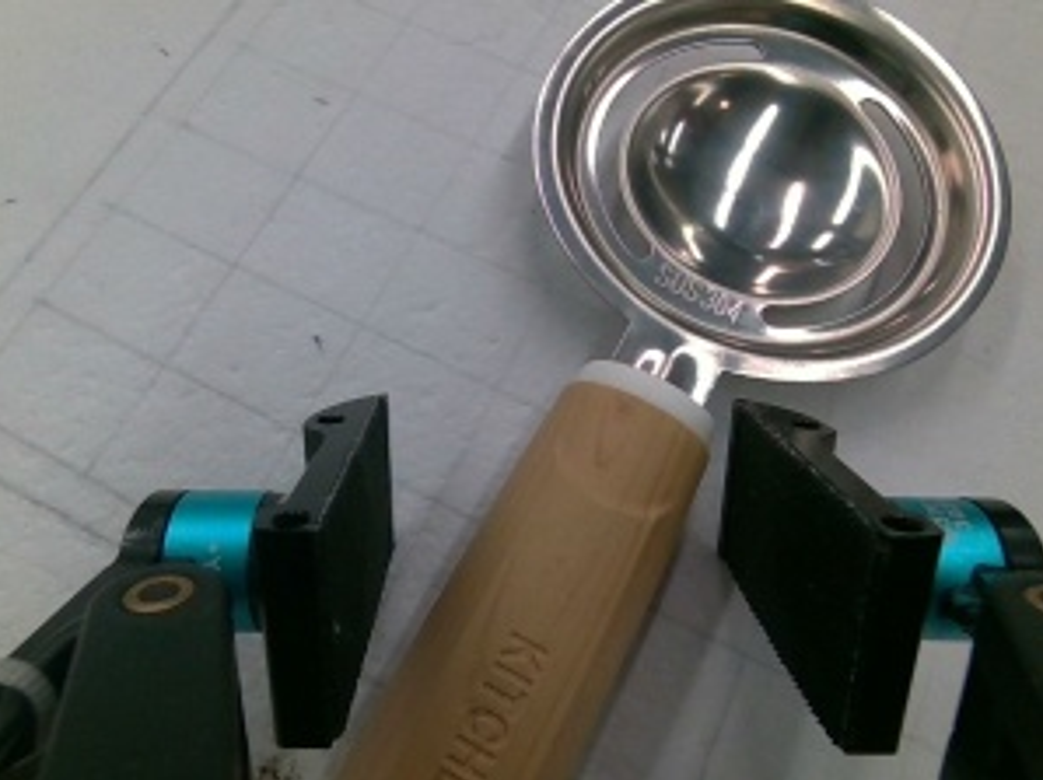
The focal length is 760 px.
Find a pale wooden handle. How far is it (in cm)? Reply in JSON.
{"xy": [463, 760], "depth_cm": 8.2}
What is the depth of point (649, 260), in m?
0.12
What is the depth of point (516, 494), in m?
0.10
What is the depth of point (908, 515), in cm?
6.8
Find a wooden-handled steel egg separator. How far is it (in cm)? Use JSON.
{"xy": [768, 155], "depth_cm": 12.1}
